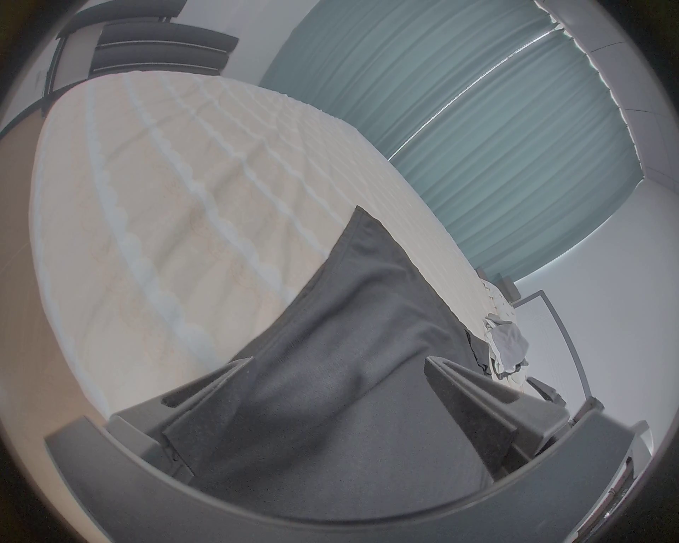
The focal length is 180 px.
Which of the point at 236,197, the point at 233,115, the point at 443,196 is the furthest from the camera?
the point at 443,196

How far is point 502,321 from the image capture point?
22.40 inches

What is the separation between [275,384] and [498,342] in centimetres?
78.3

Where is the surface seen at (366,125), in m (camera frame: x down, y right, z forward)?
(-1.237, 0.238, 1.292)

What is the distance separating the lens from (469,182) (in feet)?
3.972

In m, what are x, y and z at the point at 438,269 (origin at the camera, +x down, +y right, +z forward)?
(-0.006, 0.284, 0.487)

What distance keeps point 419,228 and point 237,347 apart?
0.625 meters

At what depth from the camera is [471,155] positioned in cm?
109.3

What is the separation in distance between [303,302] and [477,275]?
1540mm

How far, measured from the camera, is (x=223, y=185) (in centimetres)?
15.8

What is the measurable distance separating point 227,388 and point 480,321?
0.827 m

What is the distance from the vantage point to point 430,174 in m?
1.311

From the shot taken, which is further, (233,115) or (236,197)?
(233,115)

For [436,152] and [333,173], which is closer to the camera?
[333,173]

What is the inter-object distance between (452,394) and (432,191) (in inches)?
66.20

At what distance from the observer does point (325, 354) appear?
13.9 cm

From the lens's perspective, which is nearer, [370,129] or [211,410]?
[211,410]

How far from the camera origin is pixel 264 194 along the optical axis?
0.193 metres

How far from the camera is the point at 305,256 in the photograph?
19.0cm

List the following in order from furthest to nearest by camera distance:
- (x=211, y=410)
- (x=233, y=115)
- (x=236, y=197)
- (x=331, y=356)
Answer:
(x=233, y=115) → (x=236, y=197) → (x=331, y=356) → (x=211, y=410)

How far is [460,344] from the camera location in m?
0.324

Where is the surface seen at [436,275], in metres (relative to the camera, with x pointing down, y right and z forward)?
(0.009, 0.254, 0.445)

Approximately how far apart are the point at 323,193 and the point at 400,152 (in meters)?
1.447
